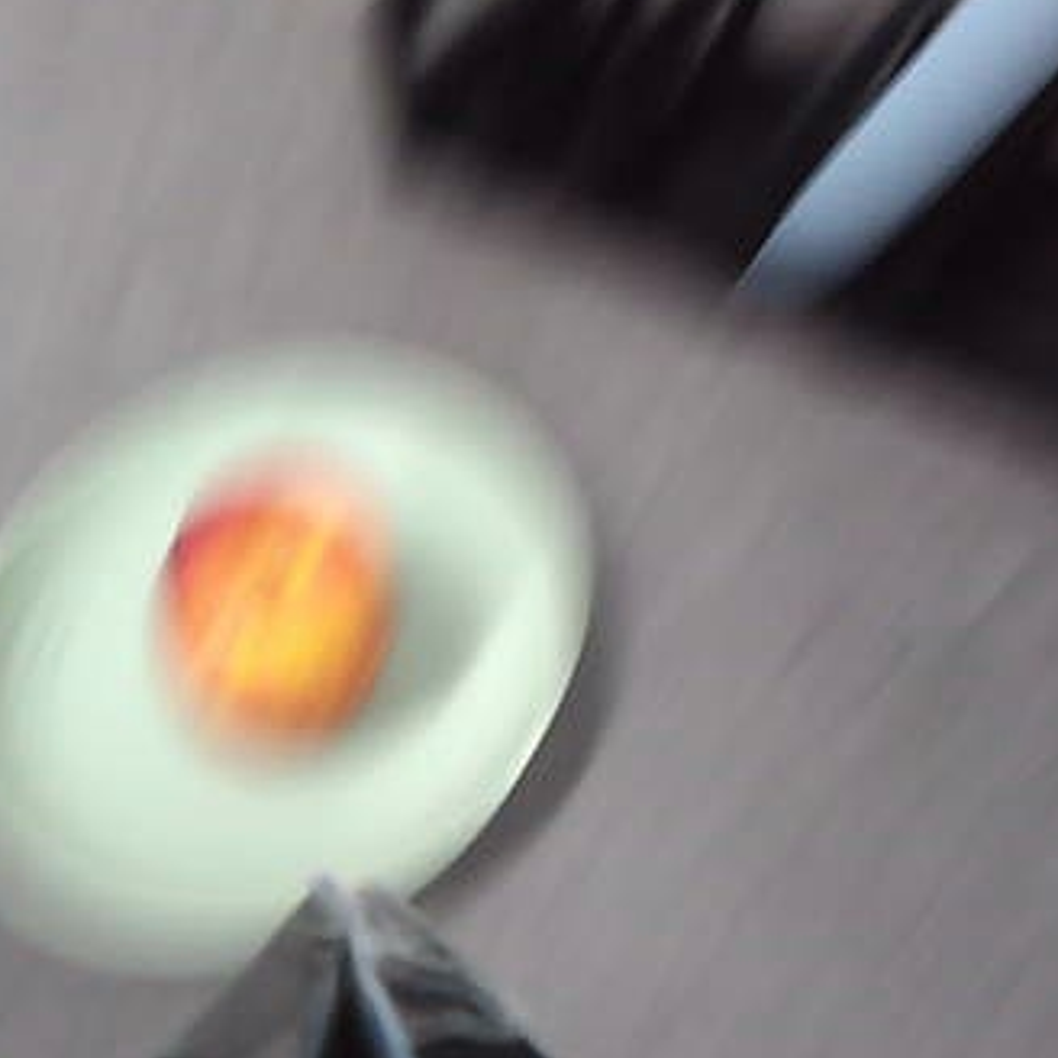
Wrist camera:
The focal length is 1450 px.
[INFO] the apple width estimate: 6.6 cm
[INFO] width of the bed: not in the image
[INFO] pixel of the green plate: (62, 814)
